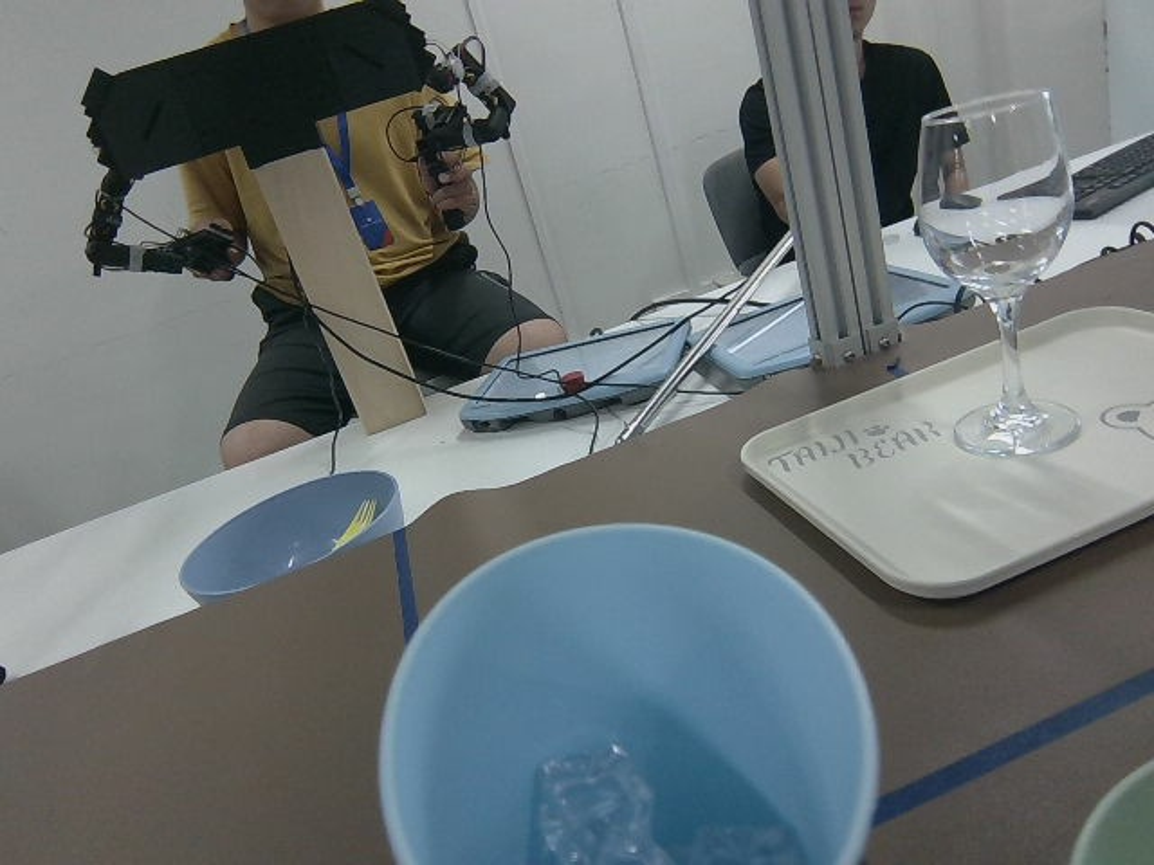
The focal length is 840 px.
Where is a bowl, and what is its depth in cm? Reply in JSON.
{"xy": [291, 530], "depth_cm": 80.7}
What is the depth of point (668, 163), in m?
2.545
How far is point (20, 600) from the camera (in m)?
1.041
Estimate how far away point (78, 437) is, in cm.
234.9
